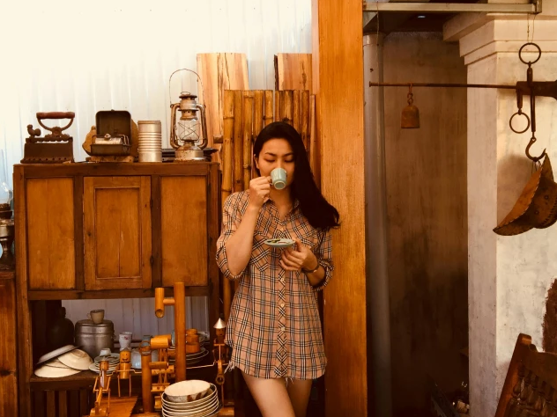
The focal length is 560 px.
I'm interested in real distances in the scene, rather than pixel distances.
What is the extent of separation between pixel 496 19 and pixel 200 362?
109 inches

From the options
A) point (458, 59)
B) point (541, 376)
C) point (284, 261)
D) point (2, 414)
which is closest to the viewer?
point (541, 376)

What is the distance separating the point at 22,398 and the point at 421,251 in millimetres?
3374

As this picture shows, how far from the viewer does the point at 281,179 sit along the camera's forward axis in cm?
248

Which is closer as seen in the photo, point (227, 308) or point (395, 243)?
point (227, 308)

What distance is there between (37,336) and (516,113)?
322 centimetres

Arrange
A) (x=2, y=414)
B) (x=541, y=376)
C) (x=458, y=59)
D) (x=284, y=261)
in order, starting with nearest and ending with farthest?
(x=541, y=376)
(x=284, y=261)
(x=2, y=414)
(x=458, y=59)

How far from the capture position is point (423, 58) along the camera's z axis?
16.3ft

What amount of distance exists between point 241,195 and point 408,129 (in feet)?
8.87

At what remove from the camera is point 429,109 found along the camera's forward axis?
16.4ft

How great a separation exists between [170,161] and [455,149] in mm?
2816

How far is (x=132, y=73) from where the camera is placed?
423cm

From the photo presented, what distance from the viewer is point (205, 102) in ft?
13.8

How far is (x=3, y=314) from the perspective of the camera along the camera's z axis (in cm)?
329

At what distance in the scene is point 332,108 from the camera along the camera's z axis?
10.2 feet

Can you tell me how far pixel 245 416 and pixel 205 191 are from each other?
4.43ft

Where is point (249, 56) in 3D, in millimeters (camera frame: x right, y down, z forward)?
(-222, -1180, 4318)

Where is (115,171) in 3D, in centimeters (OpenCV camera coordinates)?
(-95, -22, 327)

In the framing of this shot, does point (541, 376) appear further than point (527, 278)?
No

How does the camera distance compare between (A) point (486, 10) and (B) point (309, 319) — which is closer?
(B) point (309, 319)

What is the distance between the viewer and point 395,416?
194 inches

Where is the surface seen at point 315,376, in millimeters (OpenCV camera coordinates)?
(175, 787, 2632)

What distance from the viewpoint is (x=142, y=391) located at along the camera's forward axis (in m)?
2.89
